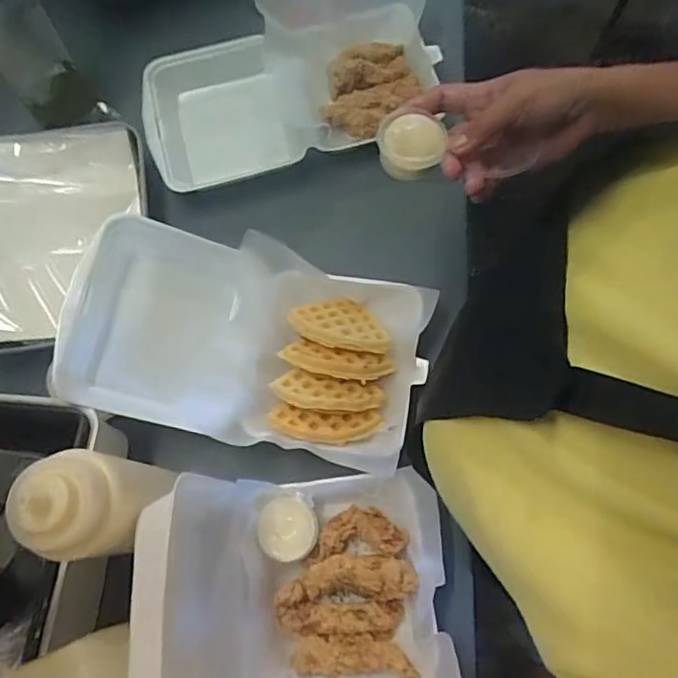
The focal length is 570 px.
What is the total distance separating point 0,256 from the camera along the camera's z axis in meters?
0.602

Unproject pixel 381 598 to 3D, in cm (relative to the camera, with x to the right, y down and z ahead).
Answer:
(3.9, 23.6, 51.8)

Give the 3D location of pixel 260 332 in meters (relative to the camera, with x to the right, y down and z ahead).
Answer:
(-0.082, -0.007, 0.594)

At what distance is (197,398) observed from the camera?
1.862 feet

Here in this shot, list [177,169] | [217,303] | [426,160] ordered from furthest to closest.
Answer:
1. [177,169]
2. [217,303]
3. [426,160]

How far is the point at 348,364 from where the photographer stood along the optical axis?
56.1cm

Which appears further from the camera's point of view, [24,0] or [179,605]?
[24,0]

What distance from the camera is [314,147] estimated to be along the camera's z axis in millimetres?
647

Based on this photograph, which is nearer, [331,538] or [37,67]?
[331,538]

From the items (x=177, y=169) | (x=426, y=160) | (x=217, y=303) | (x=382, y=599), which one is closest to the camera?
(x=426, y=160)

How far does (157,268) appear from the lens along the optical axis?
0.571 m

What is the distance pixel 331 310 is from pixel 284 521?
0.213m

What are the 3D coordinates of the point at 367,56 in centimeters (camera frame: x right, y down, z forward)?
(3.4, -33.8, 67.6)

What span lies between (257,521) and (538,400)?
31.9 cm

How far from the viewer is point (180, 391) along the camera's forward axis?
56.5 centimetres

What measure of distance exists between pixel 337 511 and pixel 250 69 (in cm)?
54.3

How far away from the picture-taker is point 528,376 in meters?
0.611

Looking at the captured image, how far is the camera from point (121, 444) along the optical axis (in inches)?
23.45

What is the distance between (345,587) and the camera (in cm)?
52.3

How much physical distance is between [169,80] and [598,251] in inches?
23.30

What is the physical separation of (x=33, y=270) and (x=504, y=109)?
0.500 m

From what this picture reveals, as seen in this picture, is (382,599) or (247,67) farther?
(247,67)

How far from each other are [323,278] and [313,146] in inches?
6.39
